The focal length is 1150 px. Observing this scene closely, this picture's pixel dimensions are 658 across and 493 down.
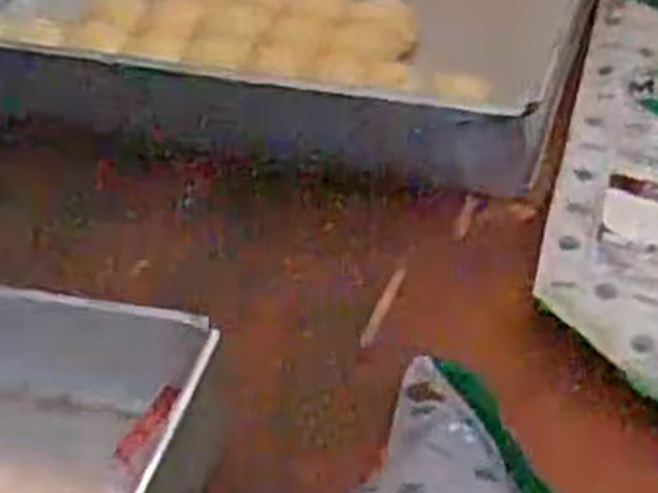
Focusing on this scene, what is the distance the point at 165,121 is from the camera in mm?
609

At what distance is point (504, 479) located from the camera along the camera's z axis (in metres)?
0.456

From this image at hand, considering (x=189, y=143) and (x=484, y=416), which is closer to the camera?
(x=484, y=416)

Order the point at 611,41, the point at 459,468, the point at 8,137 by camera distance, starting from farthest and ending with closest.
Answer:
the point at 611,41 > the point at 8,137 > the point at 459,468

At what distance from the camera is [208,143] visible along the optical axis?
61.2cm

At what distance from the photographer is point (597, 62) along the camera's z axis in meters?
0.704

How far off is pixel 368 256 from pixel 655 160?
169 millimetres

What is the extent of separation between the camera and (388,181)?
2.019 ft

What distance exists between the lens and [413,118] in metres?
0.597

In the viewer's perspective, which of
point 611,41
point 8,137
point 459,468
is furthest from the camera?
point 611,41

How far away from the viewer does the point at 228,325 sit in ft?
2.080

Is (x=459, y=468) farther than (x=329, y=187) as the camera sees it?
No

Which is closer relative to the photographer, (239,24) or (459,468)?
(459,468)

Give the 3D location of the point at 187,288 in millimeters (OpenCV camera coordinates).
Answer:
(-75, 22, 631)

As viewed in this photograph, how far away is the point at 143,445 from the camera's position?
1.615 ft

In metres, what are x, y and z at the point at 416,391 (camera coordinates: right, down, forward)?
(0.039, 0.064, 0.507)

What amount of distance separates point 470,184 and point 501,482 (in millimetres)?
207

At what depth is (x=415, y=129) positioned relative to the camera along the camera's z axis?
60.0 centimetres

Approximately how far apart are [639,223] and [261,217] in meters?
0.201

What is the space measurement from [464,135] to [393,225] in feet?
0.205

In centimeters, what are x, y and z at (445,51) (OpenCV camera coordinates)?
(11.5, -19.5, 114.2)

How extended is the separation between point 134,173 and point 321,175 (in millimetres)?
97

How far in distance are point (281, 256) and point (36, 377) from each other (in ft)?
0.481
